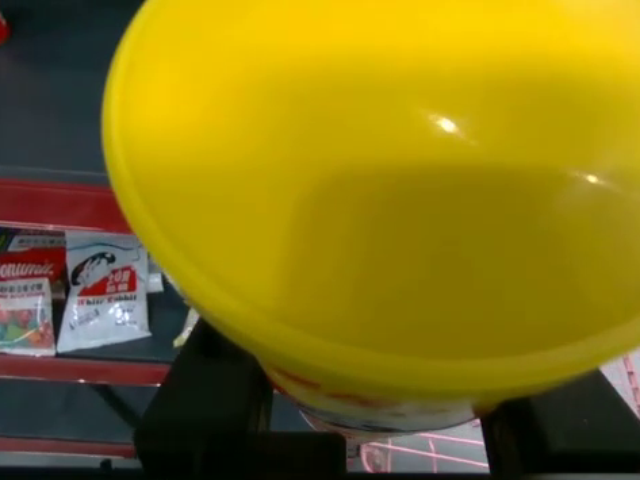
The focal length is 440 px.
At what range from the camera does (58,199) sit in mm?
340

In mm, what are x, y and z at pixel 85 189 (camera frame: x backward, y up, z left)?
(-336, 37, 176)

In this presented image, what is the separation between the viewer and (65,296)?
702mm

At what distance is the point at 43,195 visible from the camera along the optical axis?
0.338m

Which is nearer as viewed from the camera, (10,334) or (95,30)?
(95,30)

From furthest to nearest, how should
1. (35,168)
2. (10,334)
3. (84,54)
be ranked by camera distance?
(10,334) > (84,54) > (35,168)

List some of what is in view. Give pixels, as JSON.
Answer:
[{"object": "yellow-lidded can", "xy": [426, 200]}]

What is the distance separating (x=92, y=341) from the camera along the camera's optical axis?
26.76 inches

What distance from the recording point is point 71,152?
35.5cm

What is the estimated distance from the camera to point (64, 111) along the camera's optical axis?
384 millimetres

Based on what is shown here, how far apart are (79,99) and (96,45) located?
0.283ft

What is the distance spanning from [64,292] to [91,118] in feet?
1.398

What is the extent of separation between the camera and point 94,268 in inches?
27.87

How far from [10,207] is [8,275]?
0.438 m

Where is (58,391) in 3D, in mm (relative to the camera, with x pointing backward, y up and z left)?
(-1016, -344, 592)

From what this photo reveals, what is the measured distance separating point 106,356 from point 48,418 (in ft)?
1.541

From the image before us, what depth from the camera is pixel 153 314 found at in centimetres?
71.7

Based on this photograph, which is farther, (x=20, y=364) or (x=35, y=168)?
(x=20, y=364)
